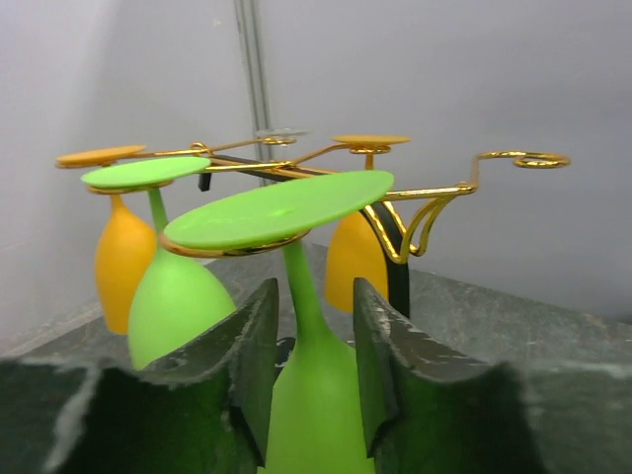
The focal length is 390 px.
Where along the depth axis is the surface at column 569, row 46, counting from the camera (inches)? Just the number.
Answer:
20
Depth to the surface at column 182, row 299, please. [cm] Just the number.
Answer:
25
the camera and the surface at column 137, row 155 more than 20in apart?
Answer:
No
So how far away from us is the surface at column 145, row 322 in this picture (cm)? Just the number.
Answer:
25
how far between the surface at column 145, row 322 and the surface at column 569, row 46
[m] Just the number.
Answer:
0.59
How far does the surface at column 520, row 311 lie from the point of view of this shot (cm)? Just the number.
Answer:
56
